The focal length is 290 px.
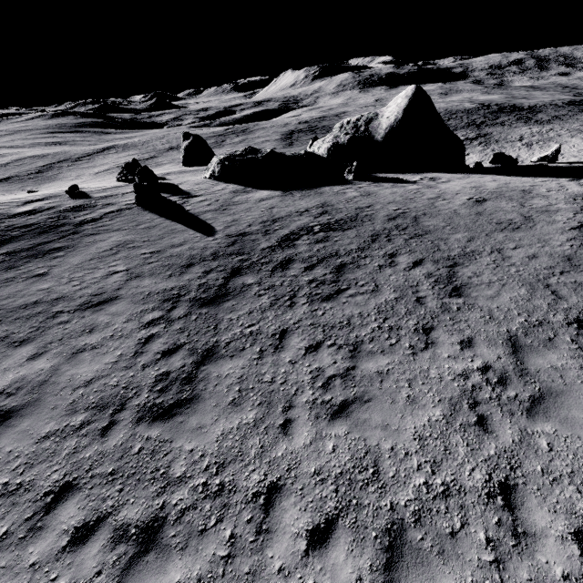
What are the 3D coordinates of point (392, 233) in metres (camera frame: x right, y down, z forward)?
(4.54, -2.61, 13.16)

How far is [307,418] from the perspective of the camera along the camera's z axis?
6496mm

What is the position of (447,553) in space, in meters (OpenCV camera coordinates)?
(2.41, 4.05, 4.50)

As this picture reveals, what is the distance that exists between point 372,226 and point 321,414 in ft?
32.6

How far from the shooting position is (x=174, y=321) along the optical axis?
9.48 meters

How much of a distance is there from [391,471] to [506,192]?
17.6 metres

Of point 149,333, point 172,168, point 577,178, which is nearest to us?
point 149,333

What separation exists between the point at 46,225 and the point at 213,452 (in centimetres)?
1749

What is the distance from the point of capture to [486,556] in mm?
4441

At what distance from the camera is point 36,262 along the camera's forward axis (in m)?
13.1

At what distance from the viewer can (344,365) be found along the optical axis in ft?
24.8

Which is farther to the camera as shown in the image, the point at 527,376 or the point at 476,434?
the point at 527,376

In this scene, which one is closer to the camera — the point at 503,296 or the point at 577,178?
the point at 503,296

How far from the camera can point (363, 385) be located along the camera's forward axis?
7.05 meters

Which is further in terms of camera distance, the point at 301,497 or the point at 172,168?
the point at 172,168

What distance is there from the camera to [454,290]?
9.64 m

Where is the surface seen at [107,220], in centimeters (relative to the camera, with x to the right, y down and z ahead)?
(-1042, -399, 1647)

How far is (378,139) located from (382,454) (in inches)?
1044

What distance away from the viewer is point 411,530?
15.6ft

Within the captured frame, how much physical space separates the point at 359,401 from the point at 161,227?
1338 cm

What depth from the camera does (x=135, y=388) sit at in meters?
7.53

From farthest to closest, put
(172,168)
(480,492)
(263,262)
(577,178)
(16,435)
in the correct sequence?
(172,168), (577,178), (263,262), (16,435), (480,492)

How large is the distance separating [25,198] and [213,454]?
26.2 m
